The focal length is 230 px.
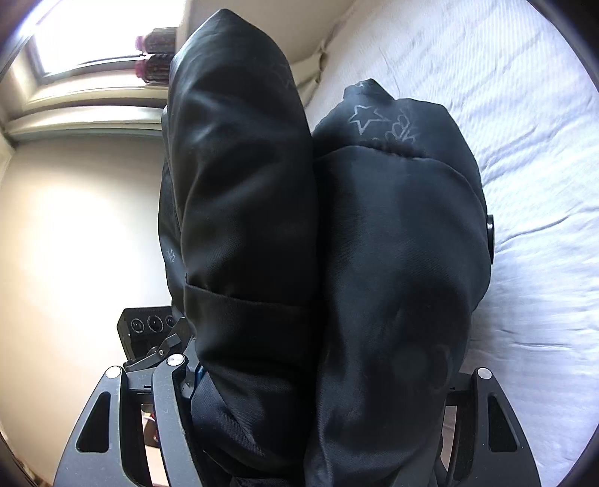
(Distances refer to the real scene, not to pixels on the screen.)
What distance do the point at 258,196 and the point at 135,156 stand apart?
4.533 ft

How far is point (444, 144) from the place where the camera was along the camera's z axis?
5.4 centimetres

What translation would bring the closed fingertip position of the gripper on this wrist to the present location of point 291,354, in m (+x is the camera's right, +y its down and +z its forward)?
(-0.002, -0.010, -0.071)

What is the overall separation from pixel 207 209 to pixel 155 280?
43.29 inches

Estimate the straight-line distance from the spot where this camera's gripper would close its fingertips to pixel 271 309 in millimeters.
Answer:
77

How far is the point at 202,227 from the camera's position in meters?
0.057

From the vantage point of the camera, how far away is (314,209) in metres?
0.062

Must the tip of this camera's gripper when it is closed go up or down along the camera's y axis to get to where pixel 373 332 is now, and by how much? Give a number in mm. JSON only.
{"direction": "up", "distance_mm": 18}

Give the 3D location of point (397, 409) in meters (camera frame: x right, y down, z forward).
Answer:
(0.025, 0.037, 0.042)

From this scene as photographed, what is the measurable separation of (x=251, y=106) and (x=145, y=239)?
1154 mm

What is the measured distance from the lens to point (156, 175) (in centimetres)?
102.4

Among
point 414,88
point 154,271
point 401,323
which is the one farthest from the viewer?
point 154,271

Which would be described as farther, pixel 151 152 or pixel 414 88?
pixel 151 152

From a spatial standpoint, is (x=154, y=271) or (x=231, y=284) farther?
(x=154, y=271)

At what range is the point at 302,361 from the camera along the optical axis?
59 millimetres

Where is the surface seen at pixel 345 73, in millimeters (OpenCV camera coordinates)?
(78, -282, 269)

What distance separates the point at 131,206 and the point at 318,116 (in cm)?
104.7

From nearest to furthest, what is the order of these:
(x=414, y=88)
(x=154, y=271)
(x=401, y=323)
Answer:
1. (x=401, y=323)
2. (x=414, y=88)
3. (x=154, y=271)

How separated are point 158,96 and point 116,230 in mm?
695

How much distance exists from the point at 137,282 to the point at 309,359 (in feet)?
3.669

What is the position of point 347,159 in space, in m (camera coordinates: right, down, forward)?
(0.015, -0.027, 0.060)

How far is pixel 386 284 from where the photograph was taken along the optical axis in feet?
0.163

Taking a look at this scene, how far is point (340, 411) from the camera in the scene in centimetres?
4.8

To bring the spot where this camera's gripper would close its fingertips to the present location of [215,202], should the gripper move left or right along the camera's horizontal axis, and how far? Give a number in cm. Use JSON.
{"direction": "left", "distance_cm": 2.2}

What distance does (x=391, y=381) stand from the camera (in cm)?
4.5

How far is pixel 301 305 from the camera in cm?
5.9

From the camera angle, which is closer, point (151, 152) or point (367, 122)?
point (367, 122)
